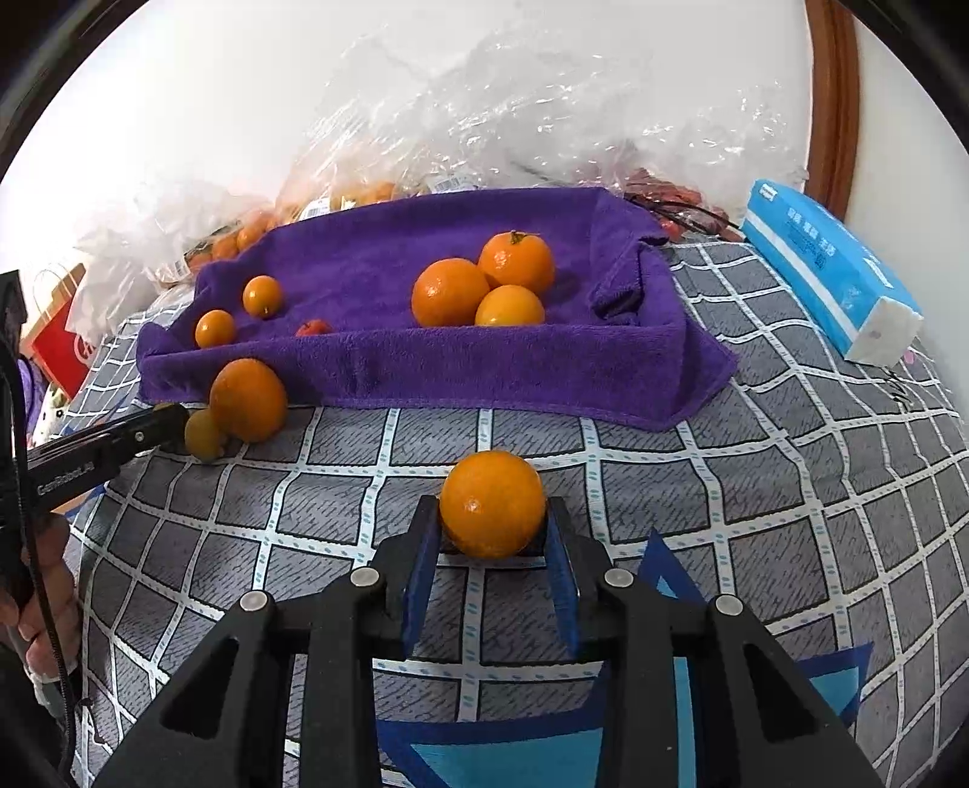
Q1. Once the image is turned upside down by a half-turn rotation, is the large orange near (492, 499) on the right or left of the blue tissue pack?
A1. right

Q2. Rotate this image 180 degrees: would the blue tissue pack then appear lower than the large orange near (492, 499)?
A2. yes

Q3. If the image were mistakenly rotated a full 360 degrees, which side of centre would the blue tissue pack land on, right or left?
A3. right

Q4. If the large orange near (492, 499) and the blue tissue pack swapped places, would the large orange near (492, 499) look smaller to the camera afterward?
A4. yes

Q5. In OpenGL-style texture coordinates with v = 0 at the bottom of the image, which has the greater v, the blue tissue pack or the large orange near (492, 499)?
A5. the blue tissue pack

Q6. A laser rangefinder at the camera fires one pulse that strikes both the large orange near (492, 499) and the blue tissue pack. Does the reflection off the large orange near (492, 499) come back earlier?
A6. yes

